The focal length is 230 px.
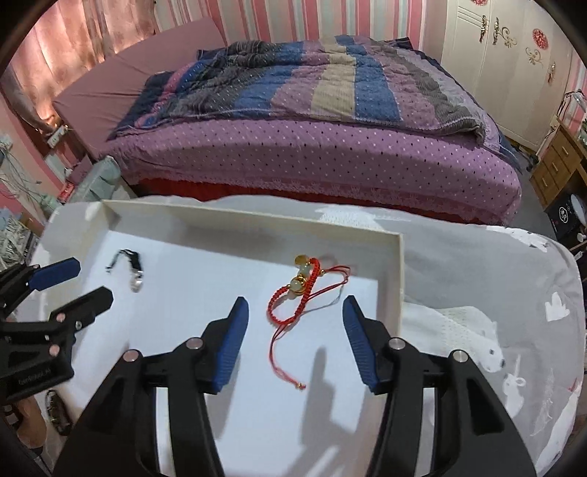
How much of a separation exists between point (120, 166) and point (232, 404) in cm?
135.7

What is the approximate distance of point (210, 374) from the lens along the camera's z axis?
6.3 cm

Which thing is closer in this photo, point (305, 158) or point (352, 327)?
point (352, 327)

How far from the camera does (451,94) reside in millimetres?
749

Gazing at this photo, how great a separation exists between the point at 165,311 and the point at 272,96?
88.1 centimetres

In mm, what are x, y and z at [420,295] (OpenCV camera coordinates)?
(101, 44, 156)

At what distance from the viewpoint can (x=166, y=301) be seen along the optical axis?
17.2 cm

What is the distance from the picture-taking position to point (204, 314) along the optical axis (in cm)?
16.5

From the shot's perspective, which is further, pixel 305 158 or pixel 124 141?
pixel 124 141

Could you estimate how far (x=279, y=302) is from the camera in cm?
16.6

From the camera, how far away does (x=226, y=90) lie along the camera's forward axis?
34.87 inches

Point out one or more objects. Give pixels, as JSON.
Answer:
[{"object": "cord", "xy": [135, 262]}]

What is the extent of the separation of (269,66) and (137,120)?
0.83 m

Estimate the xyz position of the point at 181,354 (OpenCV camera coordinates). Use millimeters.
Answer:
(-41, 41, 67)

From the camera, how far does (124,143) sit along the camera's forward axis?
0.87 m

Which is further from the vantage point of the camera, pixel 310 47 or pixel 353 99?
pixel 310 47

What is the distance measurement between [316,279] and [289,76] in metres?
1.11

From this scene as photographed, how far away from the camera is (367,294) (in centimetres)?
16.2
